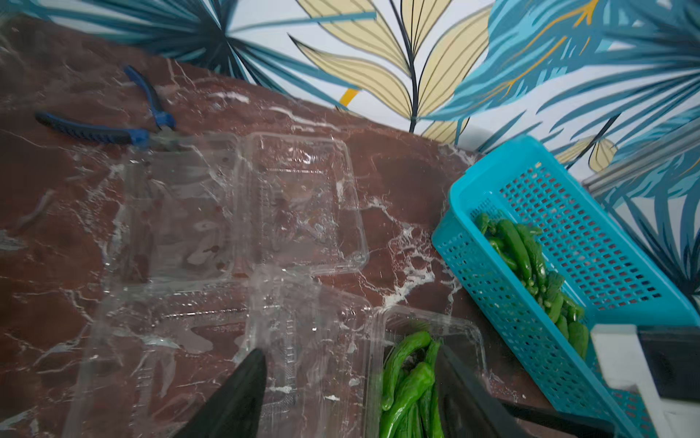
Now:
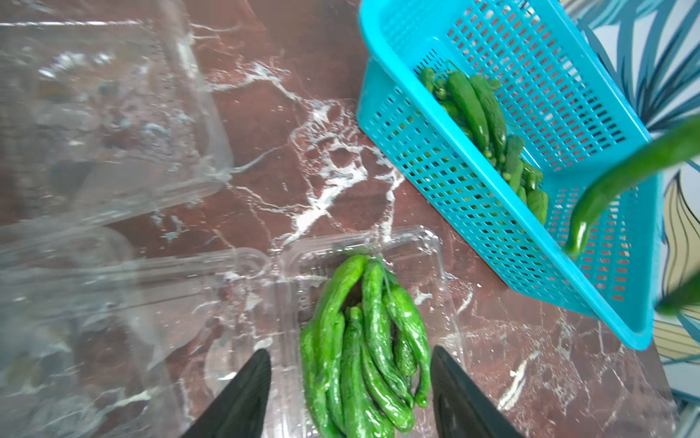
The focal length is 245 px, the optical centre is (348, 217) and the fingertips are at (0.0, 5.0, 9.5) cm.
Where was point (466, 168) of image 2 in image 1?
[510, 289]
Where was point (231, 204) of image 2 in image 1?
[349, 278]
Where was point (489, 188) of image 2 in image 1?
[526, 306]
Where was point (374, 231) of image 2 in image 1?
[437, 321]
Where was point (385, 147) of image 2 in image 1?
[450, 262]
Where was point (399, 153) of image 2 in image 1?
[460, 268]
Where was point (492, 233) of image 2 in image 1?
[533, 346]
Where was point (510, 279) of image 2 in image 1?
[553, 396]
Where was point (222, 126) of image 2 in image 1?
[364, 235]
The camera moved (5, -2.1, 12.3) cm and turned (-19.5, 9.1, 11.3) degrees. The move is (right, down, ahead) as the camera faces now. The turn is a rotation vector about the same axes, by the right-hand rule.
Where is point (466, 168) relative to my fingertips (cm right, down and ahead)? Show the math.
Same point in image 1: (510, 289)
Lens distortion: small
Without the rotation = (510, 289) rotated by (19.5, -9.1, -11.3) degrees = (458, 176)
Shift in x = 458 - 466 = -8 px, too small to triangulate
Depth ≈ 19.5 cm
Right of the camera ≈ 9.3 cm
Down from the camera ≈ -3.7 cm
Offset = (right, down, depth) - fingertips = (9.3, -3.7, 19.5) - (0.0, 5.0, 9.5) = (9.3, -8.7, 10.0) cm
Between the fingers? no
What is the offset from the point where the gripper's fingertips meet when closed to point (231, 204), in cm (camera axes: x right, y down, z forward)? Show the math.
Same point in image 1: (349, 278)
Lens distortion: small
Without the rotation = (349, 278) rotated by (19.5, -9.1, -11.3) degrees = (314, 196)
Shift in x = 314 - 231 = 83 px
Pixels from centre = 314 - 348 = -34 px
Depth = (focal length × move right - pixels from centre × move ahead) / shift = (245 × 5 - (-34) × 12.3) / 83 = (1225 - (-418.2)) / 83 = 1643.2 / 83 = 19.8 cm
Right of the camera = (x - centre x) × depth / focal length = (231 - 348) × 19.8 / 245 = -9.5 cm
Down from the camera = (y - centre y) × depth / focal length = (204 - 217) × 19.8 / 245 = -1.1 cm
Offset = (right, down, depth) - fingertips = (-9.5, -1.1, 19.8) - (0.0, 5.0, 9.5) = (-9.5, -6.1, 10.3) cm
Between the fingers? no
